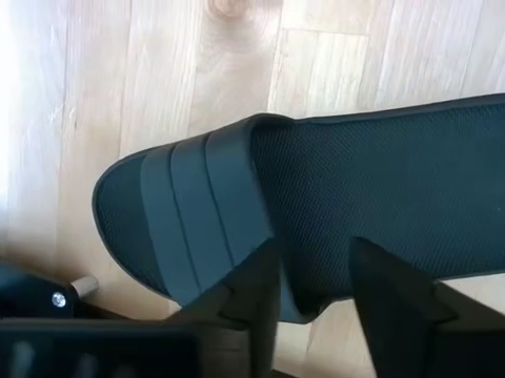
[request] tcp to the shelved black slide @ x=463, y=180 along the approach axis, how far
Answer in a sentence.
[reply] It's 3.1 centimeters.
[request] How far is the shelved black slide @ x=463, y=180 from the tool's pointing line, up or down, in the wrist camera image? Tell me briefly.
[reply] Roughly 1.5 centimeters up.
[request] Say whether the shelved black slide @ x=463, y=180 is left of the gripper.
[reply] No.
